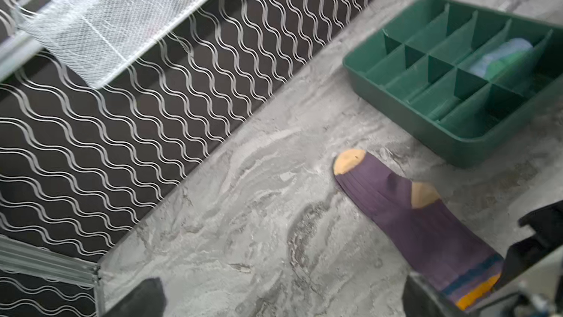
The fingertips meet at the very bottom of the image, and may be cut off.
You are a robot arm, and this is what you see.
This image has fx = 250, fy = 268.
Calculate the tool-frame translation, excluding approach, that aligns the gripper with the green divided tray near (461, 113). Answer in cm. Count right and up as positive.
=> [+27.7, -3.8]
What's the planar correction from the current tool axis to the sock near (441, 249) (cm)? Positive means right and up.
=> [+22.4, -18.6]
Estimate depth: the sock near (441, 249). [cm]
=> 35.4
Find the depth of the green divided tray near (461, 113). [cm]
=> 38.8
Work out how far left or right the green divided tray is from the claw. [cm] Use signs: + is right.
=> +27.7
